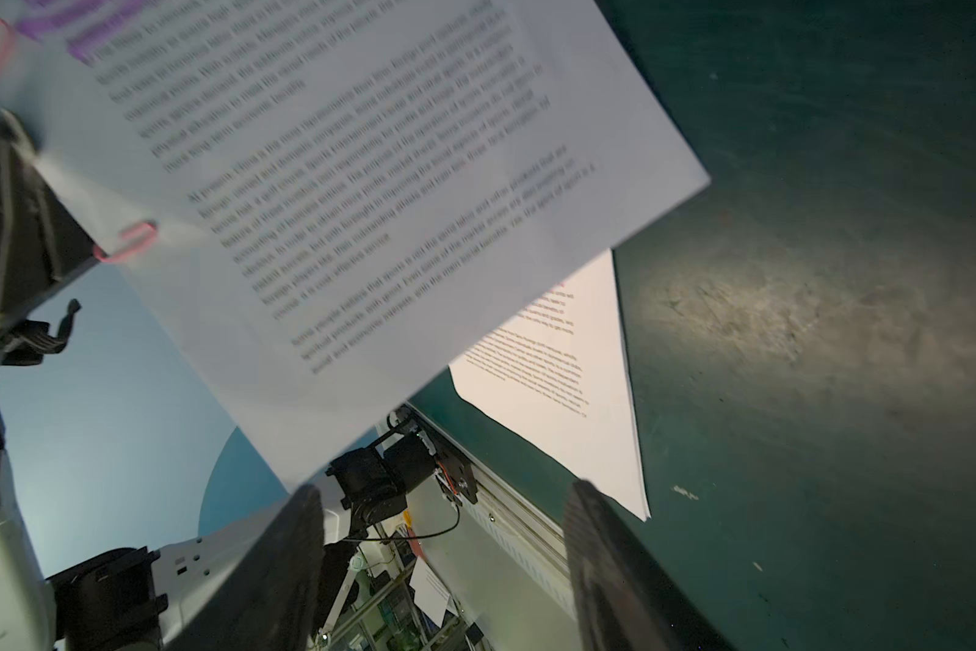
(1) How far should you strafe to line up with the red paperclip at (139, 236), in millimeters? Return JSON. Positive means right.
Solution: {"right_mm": -111}
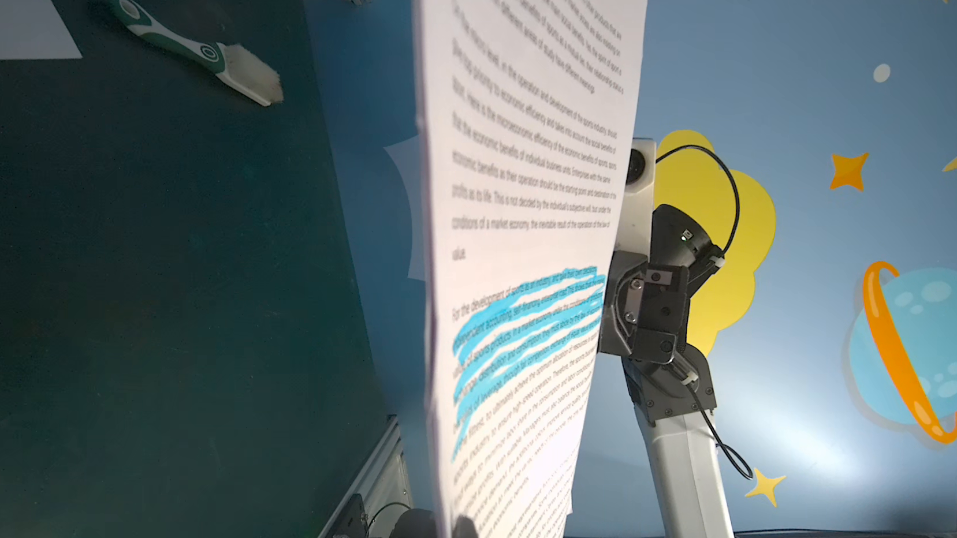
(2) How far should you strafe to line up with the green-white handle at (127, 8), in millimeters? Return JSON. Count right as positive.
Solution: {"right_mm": -236}
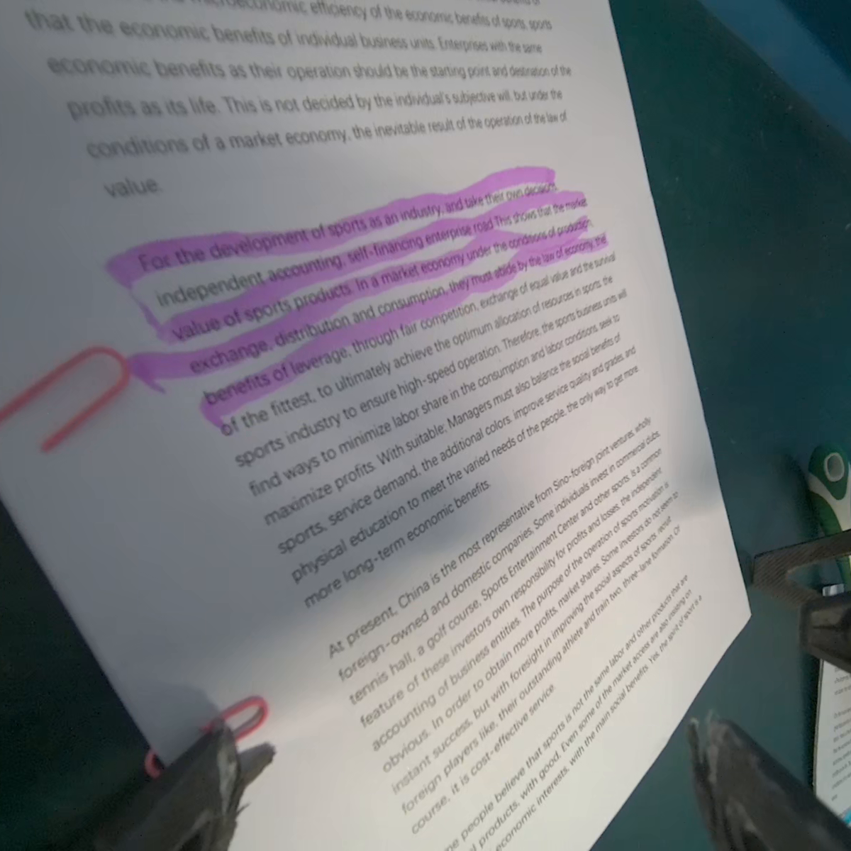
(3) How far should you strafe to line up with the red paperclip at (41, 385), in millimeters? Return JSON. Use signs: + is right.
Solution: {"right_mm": -76}
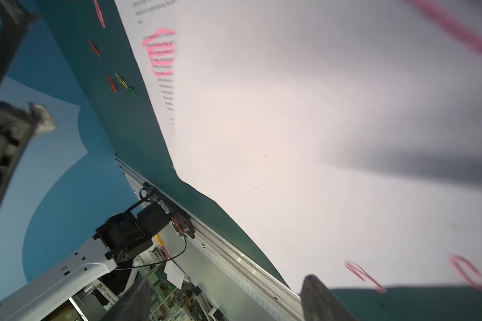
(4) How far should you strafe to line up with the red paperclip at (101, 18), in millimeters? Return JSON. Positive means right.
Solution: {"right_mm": -155}
